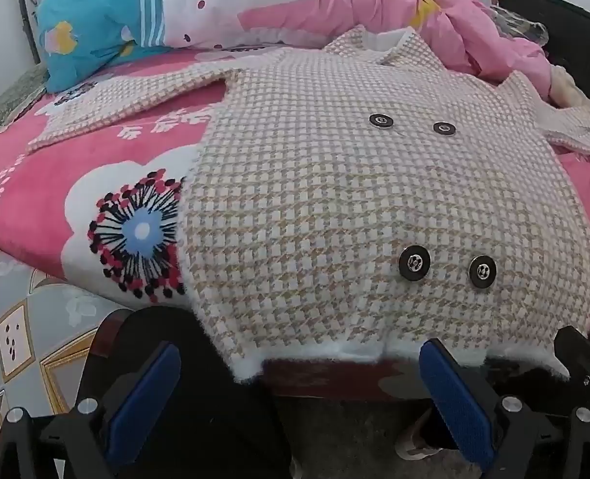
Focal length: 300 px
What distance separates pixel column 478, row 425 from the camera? 0.058 m
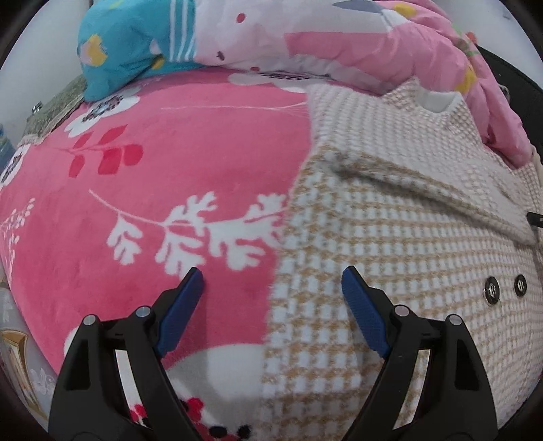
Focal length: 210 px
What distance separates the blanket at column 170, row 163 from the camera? 0.182 m
